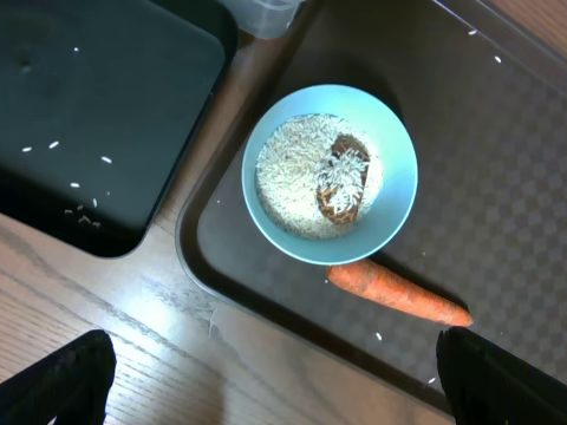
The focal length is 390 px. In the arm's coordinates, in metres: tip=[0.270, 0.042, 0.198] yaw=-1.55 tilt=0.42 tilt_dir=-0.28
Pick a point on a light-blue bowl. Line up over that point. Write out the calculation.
Light-blue bowl: at (340, 100)
Spot straight below the gripper: (240, 241)
Gap right in the image: about 0.068 m
Gap up in the image: about 0.104 m
Image right, in the arm's axes = (cos(yaw), sin(yaw)) = (cos(-1.55), sin(-1.55)) = (0.021, -1.000)
Image up, in the arm's axes = (-sin(yaw), cos(yaw)) = (1.000, 0.021)
Move = gap right * image right + gap up * image up = 0.068 * (0.021, -1.000) + 0.104 * (1.000, 0.021) = (0.105, -0.066) m
Target = tip + move = (0.270, 0.042) + (0.105, -0.066) = (0.375, -0.024) m
Length of the move = sqrt(0.105^2 + (-0.066)^2) = 0.124 m
Lined up to begin with (within 0.02 m)? 0.124 >= 0.02, so no
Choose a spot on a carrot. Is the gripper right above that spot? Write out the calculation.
Carrot: at (362, 278)
Spot straight below the gripper: (240, 241)
Gap right in the image: about 0.089 m
Gap up in the image: about -0.023 m
Image right, in the arm's axes = (cos(yaw), sin(yaw)) = (cos(-1.55), sin(-1.55)) = (0.021, -1.000)
Image up, in the arm's axes = (-sin(yaw), cos(yaw)) = (1.000, 0.021)
Move = gap right * image right + gap up * image up = 0.089 * (0.021, -1.000) + (-0.023) * (1.000, 0.021) = (-0.021, -0.089) m
Target = tip + move = (0.270, 0.042) + (-0.021, -0.089) = (0.249, -0.047) m
Length of the move = sqrt((-0.021)^2 + (-0.089)^2) = 0.091 m
Lined up (within 0.02 m)? 0.091 >= 0.02, so no
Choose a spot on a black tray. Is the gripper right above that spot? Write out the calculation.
Black tray: at (522, 240)
Spot straight below the gripper: (240, 241)
Gap right in the image: about 0.241 m
Gap up in the image: about 0.001 m
Image right, in the arm's axes = (cos(yaw), sin(yaw)) = (cos(-1.55), sin(-1.55)) = (0.021, -1.000)
Image up, in the arm's axes = (-sin(yaw), cos(yaw)) = (1.000, 0.021)
Move = gap right * image right + gap up * image up = 0.241 * (0.021, -1.000) + 0.001 * (1.000, 0.021) = (0.006, -0.241) m
Target = tip + move = (0.270, 0.042) + (0.006, -0.241) = (0.276, -0.199) m
Length of the move = sqrt(0.006^2 + (-0.241)^2) = 0.241 m
Lined up (within 0.02 m)? 0.241 >= 0.02, so no
